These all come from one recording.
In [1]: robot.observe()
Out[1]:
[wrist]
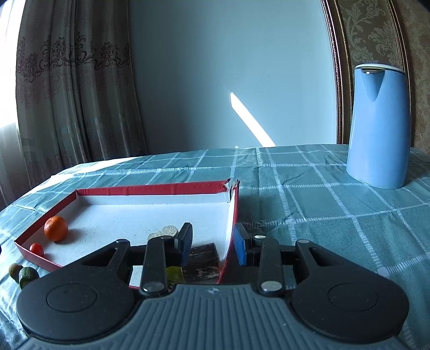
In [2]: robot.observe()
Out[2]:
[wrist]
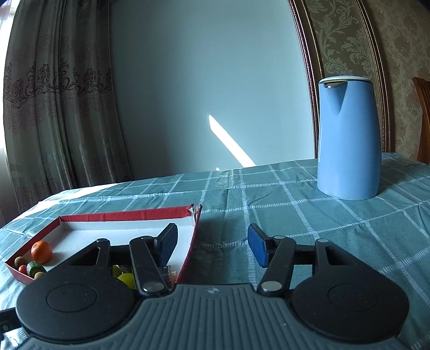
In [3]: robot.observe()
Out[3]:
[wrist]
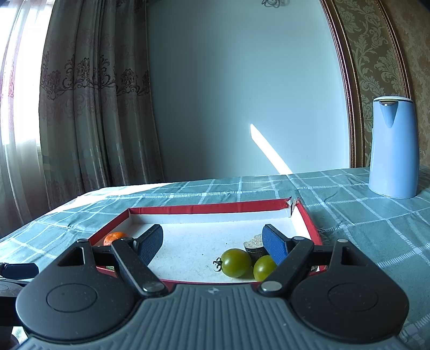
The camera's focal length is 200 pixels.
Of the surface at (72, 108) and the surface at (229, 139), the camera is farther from the surface at (229, 139).
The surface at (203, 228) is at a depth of 33.4 centimetres.
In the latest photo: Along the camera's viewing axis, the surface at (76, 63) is 74.6 centimetres out.
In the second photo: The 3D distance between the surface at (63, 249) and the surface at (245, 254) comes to 31.1 centimetres.
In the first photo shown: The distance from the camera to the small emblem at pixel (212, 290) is 5.5 centimetres.
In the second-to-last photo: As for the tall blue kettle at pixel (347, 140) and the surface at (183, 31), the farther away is the surface at (183, 31).
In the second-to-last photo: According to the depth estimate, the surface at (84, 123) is 105.2 centimetres from the camera.
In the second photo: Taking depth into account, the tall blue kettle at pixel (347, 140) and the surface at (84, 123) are 132.5 centimetres apart.
